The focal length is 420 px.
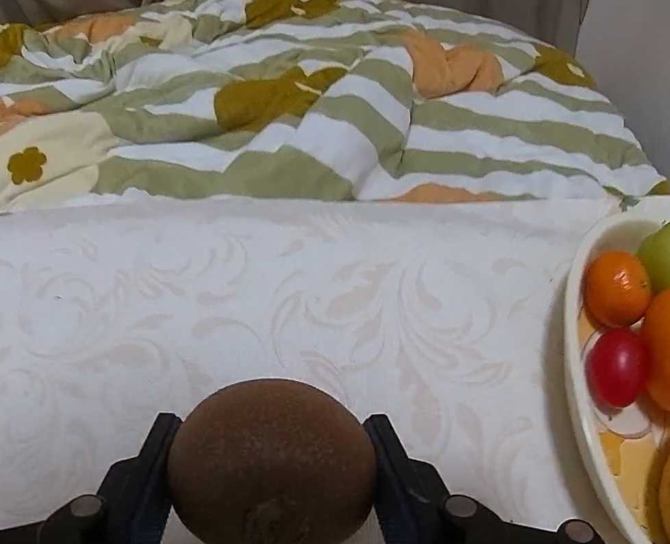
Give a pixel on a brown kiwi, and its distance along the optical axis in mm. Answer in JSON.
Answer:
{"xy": [273, 472], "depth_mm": 79}

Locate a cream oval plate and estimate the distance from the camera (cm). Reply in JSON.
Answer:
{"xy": [577, 373], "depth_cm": 14.1}

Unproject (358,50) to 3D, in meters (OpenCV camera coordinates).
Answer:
(0.056, -0.404, 0.692)

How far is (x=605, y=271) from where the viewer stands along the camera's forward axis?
0.17 metres

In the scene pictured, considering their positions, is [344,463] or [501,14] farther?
[501,14]

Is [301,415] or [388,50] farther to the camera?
[388,50]

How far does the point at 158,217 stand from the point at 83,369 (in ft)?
0.32

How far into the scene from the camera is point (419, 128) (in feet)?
2.01

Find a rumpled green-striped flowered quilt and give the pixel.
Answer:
[255,120]

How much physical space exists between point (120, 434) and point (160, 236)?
10.8cm

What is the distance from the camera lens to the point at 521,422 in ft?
0.53

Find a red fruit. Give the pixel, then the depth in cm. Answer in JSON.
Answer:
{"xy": [618, 366], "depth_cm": 15.1}

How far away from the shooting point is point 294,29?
79.3cm

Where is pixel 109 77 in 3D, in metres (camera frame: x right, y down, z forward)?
(-0.408, -0.387, 0.659)

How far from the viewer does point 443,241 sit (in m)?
0.22

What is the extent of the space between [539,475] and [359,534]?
8.1cm

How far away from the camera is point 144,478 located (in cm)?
7.4

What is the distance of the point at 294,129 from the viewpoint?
1.522 feet

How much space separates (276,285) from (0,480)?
6.43 inches

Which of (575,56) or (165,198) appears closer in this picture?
(165,198)

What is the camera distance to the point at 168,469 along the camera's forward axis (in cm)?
8.3
